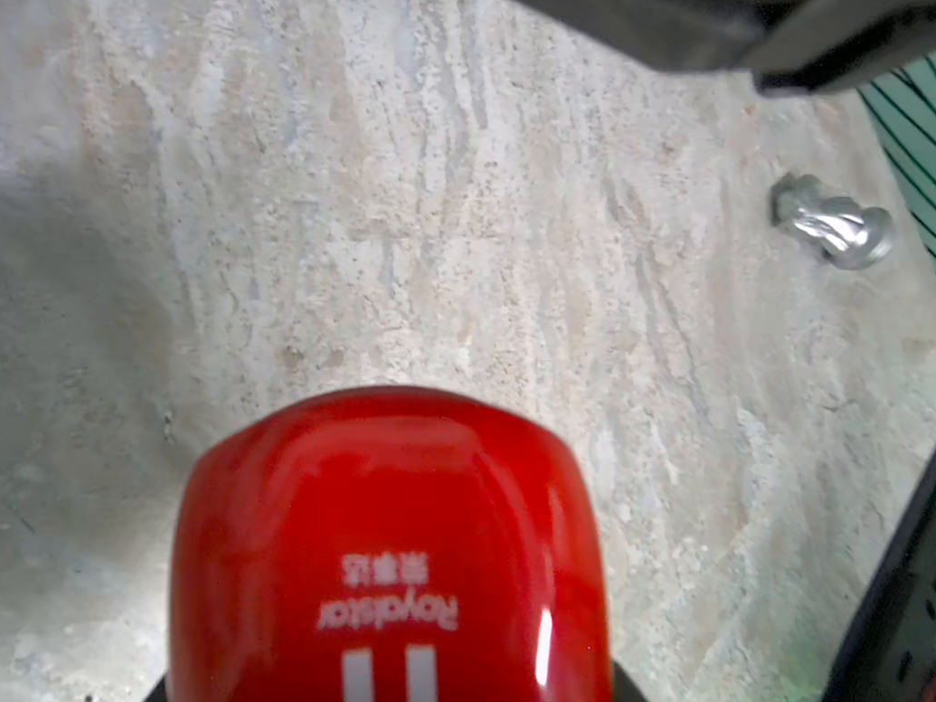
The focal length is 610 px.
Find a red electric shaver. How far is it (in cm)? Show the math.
Position in the image: (389, 629)
Opposite edges: (169, 627), (608, 627)
Apparent span = 608 - 169 = 439 px
Physical span ≈ 5.1 cm
Distance = focal length × physical span / apparent span = 610 × 5.1 / 439 = 7.1 cm
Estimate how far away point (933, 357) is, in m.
0.343
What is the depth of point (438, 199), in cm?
20.6
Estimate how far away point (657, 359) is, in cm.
24.5
